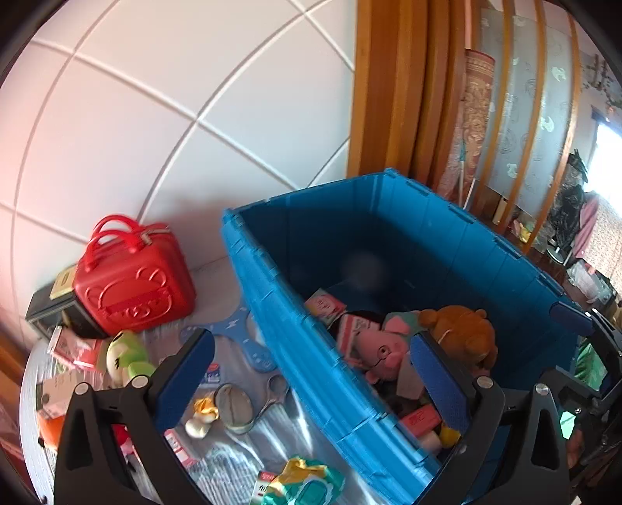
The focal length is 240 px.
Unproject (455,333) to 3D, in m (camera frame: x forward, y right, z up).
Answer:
(0.318, 0.230, -0.112)

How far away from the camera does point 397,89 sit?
0.54 metres

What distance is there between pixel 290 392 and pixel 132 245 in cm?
45.3

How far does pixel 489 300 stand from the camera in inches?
15.27

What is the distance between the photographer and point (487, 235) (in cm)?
36.2

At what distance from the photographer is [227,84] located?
17.17 inches

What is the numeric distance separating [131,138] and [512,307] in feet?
2.96

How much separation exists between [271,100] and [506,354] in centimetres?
83.9

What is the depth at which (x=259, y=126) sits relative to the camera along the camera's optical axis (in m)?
0.56

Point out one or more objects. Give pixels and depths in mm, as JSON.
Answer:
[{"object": "pink pig", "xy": [383, 349], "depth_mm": 396}, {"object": "brown bear", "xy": [463, 334], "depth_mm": 306}, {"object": "blue bin", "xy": [448, 249], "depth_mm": 452}]

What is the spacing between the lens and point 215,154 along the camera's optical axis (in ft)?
1.78

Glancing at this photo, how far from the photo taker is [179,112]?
42.0cm

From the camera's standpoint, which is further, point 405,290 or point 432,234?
point 405,290

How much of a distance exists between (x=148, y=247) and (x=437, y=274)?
2.103 feet

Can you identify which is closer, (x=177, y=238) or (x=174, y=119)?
(x=174, y=119)

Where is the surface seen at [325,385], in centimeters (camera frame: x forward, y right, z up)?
(19.8, 1.4, -11.2)

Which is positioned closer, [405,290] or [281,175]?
[405,290]

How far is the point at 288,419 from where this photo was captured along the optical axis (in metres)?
0.40
